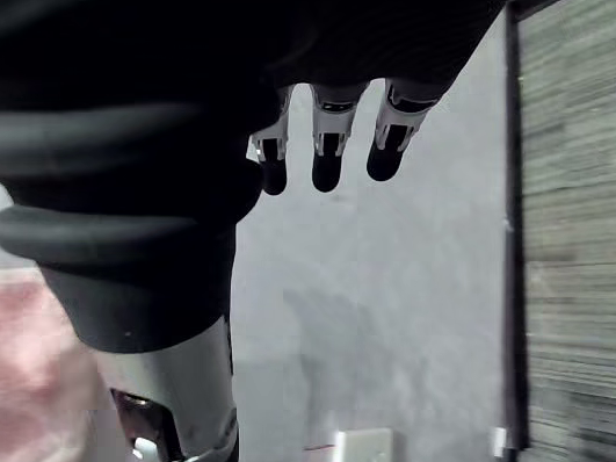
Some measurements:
closest between point (374, 151) and point (471, 30)	point (471, 30)
camera-to-point (189, 435) distance (mm)	68
range offset point (457, 268) behind point (36, 282) (mm)	359
point (406, 139) camera distance (mm)	153
camera-to-point (341, 419) distance (mm)	361
point-to-point distance point (457, 268)–point (36, 282) (mm)	539
